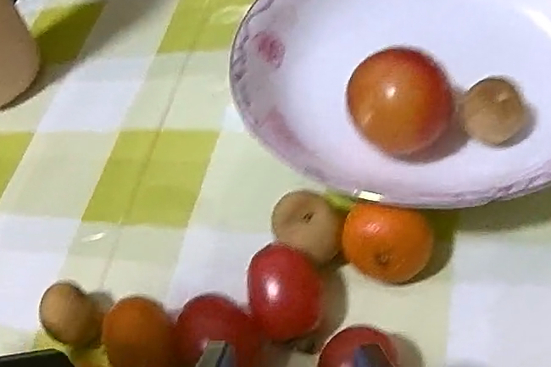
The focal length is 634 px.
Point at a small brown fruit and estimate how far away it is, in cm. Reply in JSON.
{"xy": [491, 109], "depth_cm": 24.1}
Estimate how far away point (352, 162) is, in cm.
26.2
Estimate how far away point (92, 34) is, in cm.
37.7
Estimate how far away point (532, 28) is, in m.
0.288
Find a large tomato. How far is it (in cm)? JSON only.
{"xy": [399, 102], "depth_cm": 23.7}
